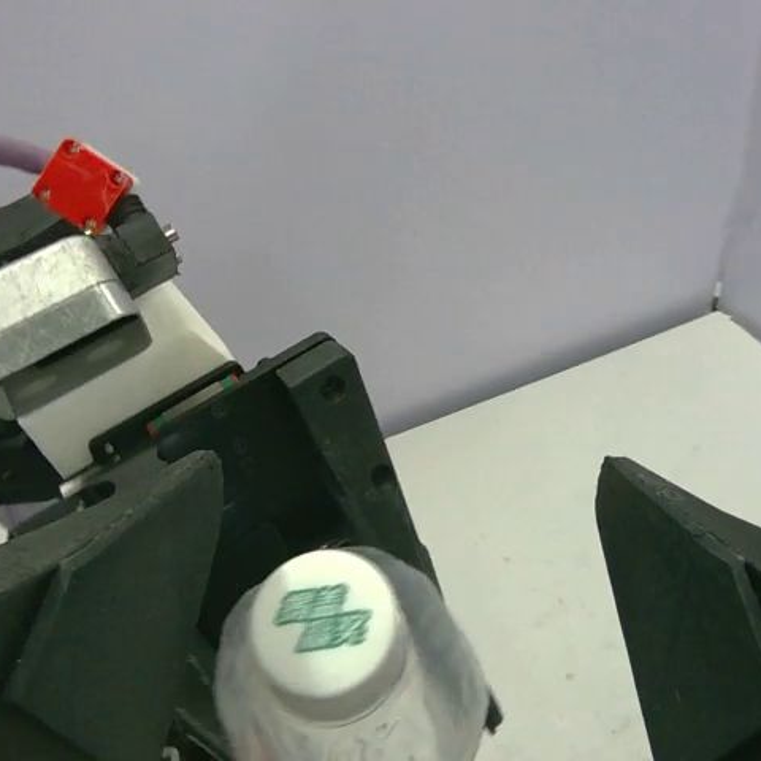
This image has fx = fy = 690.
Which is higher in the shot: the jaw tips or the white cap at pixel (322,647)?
the jaw tips
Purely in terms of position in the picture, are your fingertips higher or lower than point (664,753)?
higher
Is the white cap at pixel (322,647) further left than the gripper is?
yes
